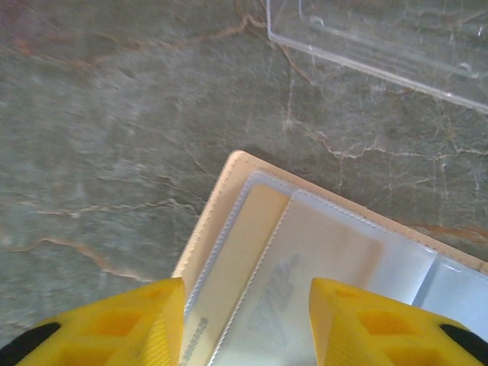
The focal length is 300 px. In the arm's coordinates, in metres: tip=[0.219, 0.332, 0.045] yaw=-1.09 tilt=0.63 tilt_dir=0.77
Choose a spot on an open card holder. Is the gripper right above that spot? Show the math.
Open card holder: pixel (305, 244)
Going straight down, the gripper lands at: (261, 277)
Error right in the image ≈ 0.017 m
Error up in the image ≈ 0.014 m
Image right, in the arm's axes = (cos(yaw), sin(yaw)) = (cos(-1.09), sin(-1.09)) = (0.462, -0.887)
Image up, in the arm's axes = (-sin(yaw), cos(yaw)) = (0.887, 0.462)
Move = error right × image right + error up × image up = 0.017 × (0.462, -0.887) + 0.014 × (0.887, 0.462) = (0.020, -0.009) m
Goal = tip + move = (0.219, 0.332) + (0.020, -0.009) = (0.239, 0.323) m
Length of the move = √(0.020² + (-0.009)²) = 0.022 m
Lined up (within 0.02 m)? 0.022 ≥ 0.02, so no
